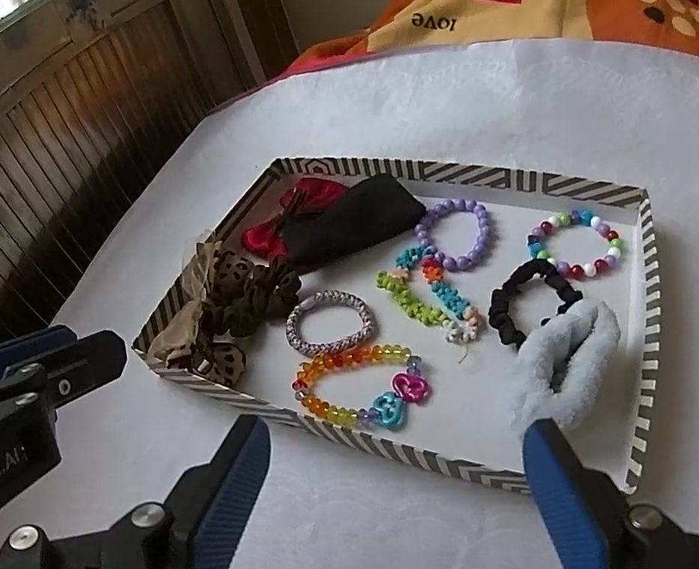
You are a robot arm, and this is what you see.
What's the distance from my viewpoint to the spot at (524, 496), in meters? Roughly 0.207 meters
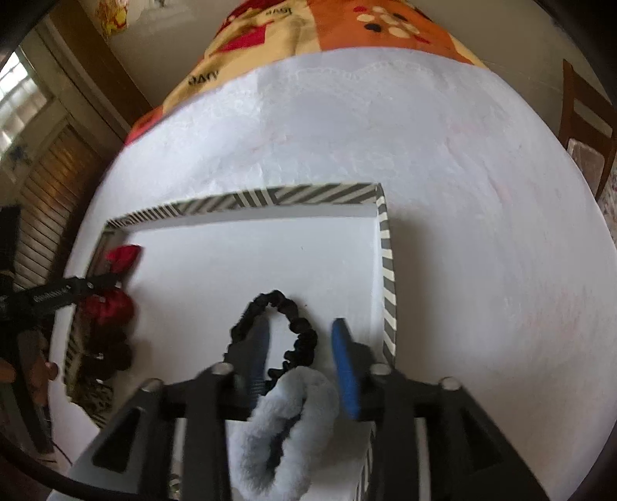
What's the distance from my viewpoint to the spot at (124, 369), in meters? Roughly 0.166 meters
